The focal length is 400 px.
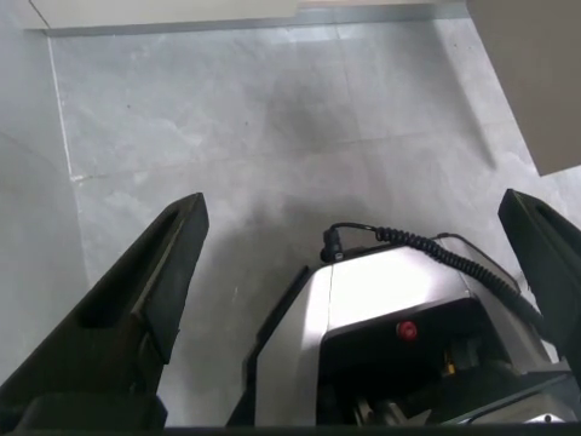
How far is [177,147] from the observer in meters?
0.756

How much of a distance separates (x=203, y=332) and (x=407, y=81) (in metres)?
0.683

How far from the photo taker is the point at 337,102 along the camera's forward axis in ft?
2.720

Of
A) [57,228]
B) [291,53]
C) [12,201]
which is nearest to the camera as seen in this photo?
[12,201]

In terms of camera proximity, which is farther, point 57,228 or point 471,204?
point 471,204

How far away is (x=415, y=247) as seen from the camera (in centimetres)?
53.2

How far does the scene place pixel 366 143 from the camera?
82.7 cm

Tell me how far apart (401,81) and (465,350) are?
0.595m

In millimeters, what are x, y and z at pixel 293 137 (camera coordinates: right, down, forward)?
(5, -163, 802)

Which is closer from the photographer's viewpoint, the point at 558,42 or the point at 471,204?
the point at 558,42

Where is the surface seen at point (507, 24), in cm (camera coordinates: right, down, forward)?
(41.1, -36.8, 70.5)

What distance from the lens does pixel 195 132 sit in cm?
76.7

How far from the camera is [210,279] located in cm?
73.8

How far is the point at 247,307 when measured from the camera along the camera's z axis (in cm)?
74.7

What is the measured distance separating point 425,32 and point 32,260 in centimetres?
89.3

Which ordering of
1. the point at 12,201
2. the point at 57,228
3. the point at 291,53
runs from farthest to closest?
1. the point at 291,53
2. the point at 57,228
3. the point at 12,201

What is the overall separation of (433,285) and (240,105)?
1.662ft

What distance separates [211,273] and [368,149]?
0.409 metres

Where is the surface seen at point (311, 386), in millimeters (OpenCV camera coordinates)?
(25, 206, 469)

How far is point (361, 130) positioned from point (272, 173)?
21.6 centimetres

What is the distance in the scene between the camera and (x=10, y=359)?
43.5 centimetres

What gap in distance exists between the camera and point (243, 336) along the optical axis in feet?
2.428

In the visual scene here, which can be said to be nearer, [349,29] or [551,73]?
[551,73]
